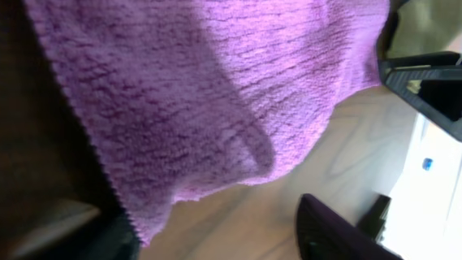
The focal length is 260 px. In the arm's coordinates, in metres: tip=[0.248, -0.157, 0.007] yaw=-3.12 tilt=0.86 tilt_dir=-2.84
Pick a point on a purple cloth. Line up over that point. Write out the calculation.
Purple cloth: at (210, 58)
Spot straight below the gripper: (191, 195)
Offset right in the picture ~ 0.016 m
Offset up in the picture ~ 0.052 m
Picture right, in the arm's axes = (cos(yaw), sin(yaw)) = (cos(-3.12), sin(-3.12)) = (-1.000, -0.022)
Picture up, in the arm's axes = (-sin(yaw), cos(yaw)) = (0.022, -1.000)
Move = offset right * picture right + offset up * picture up = 0.016 * (-1.000, -0.022) + 0.052 * (0.022, -1.000) = (-0.015, -0.052) m
Goal = tip + move = (0.248, -0.157) + (-0.015, -0.052) = (0.233, -0.209) m
Distance to move = sqrt((-0.015)**2 + (-0.052)**2) = 0.054 m
Lined up before moving (within 0.02 m)? 0.054 >= 0.02, so no
